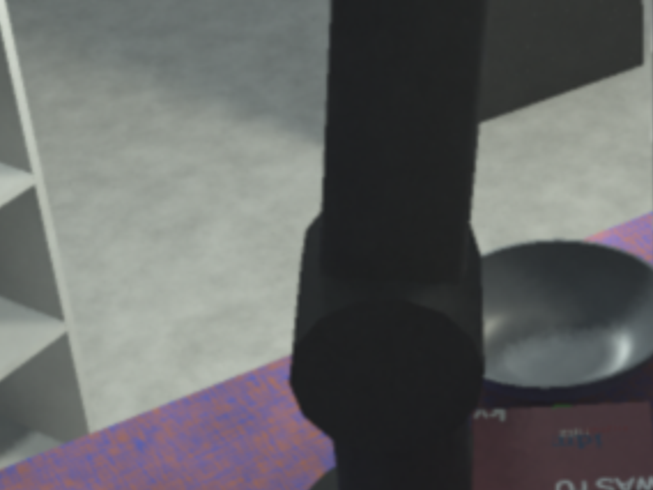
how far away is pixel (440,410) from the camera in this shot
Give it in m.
About 1.05 meters
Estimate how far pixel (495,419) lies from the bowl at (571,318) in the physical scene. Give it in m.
About 0.35 meters
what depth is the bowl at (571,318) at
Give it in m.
About 1.35 meters
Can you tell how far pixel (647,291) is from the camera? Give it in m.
About 1.33 meters
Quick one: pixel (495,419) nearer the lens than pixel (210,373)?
Yes
